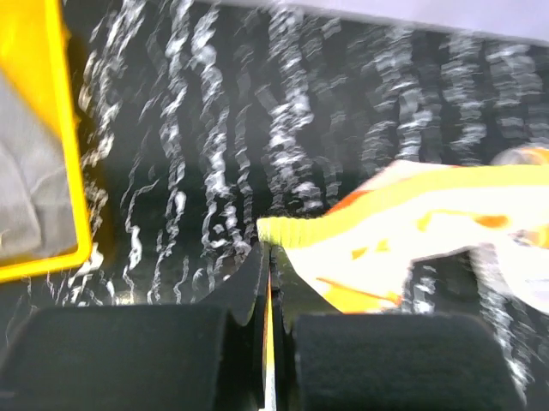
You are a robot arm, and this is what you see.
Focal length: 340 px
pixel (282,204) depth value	491 mm.
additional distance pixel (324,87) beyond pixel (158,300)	115 mm.
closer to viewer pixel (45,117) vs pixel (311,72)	Pixel (45,117).
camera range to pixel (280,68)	534 mm.
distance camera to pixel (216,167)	480 mm.
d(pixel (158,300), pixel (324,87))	409 mm.
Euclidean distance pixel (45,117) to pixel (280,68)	339 mm.
